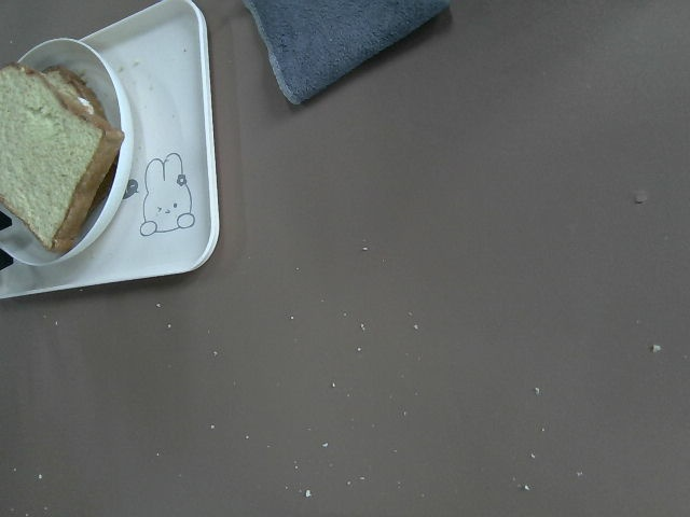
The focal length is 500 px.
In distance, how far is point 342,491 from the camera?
32.5cm

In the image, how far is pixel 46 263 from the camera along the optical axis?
443mm

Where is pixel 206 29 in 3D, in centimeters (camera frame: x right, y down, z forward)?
(-11.2, -18.2, 39.8)

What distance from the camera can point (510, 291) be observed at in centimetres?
28.4

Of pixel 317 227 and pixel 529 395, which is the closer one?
pixel 529 395

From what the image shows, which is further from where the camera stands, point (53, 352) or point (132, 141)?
point (53, 352)

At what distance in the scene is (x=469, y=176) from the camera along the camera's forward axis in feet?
0.98

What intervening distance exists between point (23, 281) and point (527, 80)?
1.588ft

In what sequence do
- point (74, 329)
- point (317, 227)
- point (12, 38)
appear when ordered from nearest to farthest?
point (317, 227), point (74, 329), point (12, 38)

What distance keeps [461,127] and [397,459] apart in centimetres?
20.8

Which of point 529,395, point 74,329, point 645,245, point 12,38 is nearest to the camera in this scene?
point 645,245

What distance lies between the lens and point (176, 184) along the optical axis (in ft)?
1.32

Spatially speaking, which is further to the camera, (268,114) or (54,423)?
(54,423)

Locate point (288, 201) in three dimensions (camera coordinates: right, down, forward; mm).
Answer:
(-41, -39, 355)

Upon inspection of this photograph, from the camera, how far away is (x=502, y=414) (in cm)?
28.3

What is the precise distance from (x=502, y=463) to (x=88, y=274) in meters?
0.37

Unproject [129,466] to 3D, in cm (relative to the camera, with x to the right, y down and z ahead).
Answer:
(-18.0, 17.5, 41.3)

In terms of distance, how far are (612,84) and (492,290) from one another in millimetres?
128

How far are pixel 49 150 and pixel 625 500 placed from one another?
0.46m

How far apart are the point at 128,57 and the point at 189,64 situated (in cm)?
7.4

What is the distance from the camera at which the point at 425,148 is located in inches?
12.25

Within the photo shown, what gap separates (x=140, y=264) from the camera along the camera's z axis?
41.6cm

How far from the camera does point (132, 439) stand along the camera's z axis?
414mm
